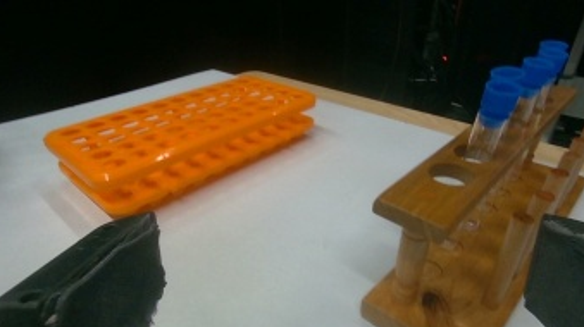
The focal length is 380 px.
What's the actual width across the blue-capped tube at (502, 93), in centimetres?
around 1.4 centimetres
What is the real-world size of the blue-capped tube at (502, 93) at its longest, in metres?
around 0.041 metres
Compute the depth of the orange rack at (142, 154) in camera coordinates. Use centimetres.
around 30.8 centimetres
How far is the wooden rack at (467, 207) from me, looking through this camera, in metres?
around 0.169 metres
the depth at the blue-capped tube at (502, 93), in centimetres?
around 17.8 centimetres
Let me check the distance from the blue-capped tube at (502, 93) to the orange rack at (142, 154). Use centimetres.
around 26.2 centimetres
